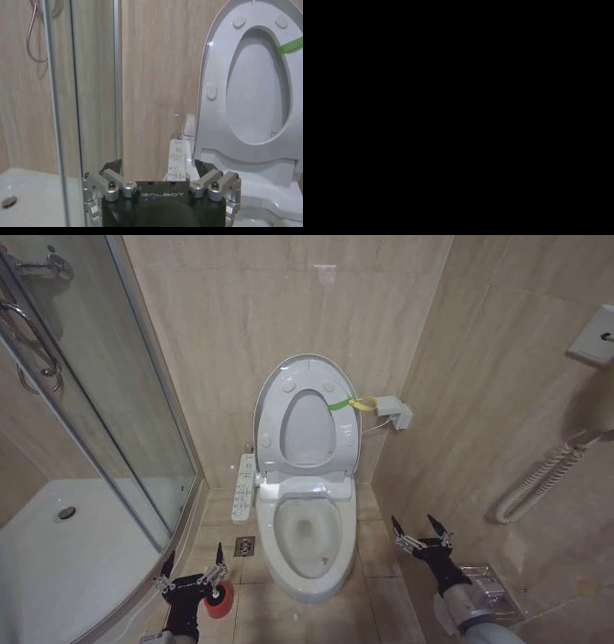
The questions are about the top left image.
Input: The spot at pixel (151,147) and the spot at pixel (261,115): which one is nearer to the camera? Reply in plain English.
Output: It's the spot at pixel (261,115).
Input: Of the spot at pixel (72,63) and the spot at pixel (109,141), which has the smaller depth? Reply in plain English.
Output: The spot at pixel (72,63).
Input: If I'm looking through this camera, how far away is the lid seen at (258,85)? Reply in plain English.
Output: Around 56.6 cm.
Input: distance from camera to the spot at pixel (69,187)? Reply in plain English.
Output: Maybe 58.8 cm.
